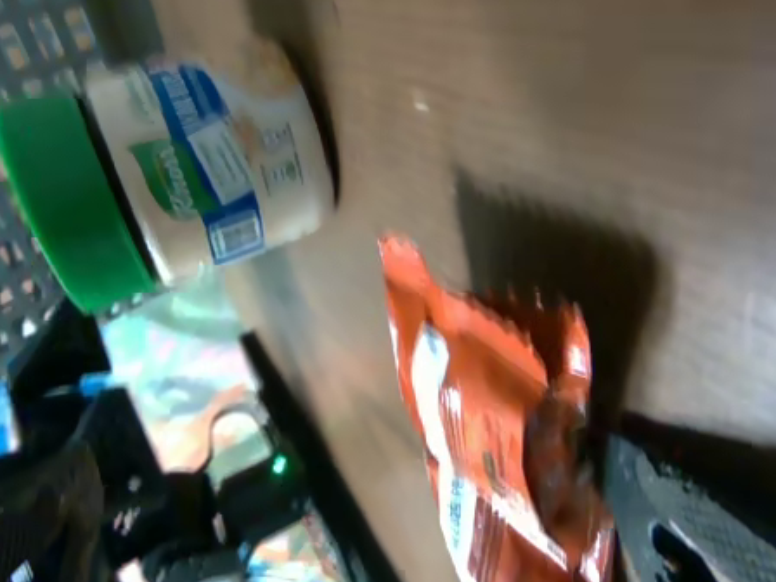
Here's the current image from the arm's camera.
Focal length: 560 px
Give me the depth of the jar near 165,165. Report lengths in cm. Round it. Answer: 15 cm
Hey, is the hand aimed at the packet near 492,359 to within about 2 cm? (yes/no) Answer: no
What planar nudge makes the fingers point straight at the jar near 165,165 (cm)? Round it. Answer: left by 5 cm / up by 3 cm
